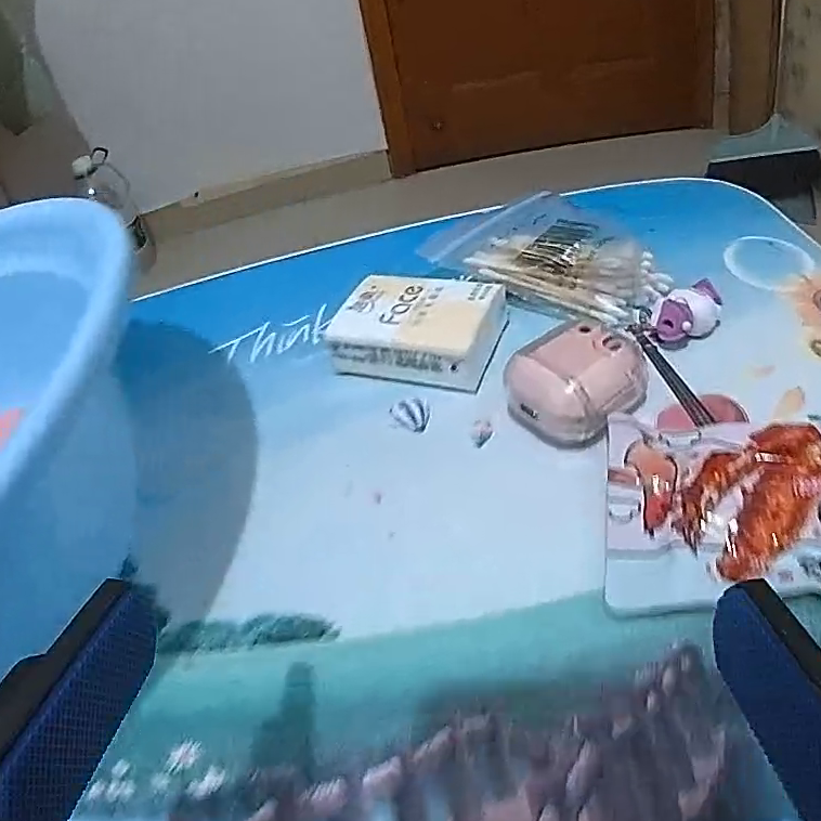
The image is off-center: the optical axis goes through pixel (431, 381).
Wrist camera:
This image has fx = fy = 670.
Camera-frame coordinates of the tissue pack (x right, y forward, z up), in centimeters?
Answer:
(-0.8, 26.0, 2.6)
Determine the 3D coordinates of the small pig charm in the camera frame, defined as x right, y forward, z up, and express them in centimeters.
Answer:
(10.5, 25.5, 3.3)
